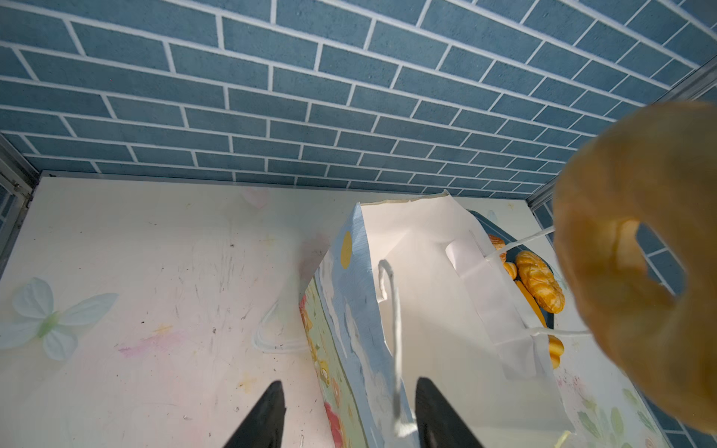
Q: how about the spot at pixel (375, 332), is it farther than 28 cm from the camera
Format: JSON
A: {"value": false}
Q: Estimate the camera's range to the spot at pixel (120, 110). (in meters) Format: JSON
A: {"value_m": 0.362}
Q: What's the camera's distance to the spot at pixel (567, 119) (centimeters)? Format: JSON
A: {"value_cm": 56.4}
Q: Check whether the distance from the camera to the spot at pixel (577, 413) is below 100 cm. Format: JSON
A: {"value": true}
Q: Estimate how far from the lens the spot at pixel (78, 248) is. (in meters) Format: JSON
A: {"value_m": 0.381}
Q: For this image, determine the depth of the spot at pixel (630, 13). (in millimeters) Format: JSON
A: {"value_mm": 394}
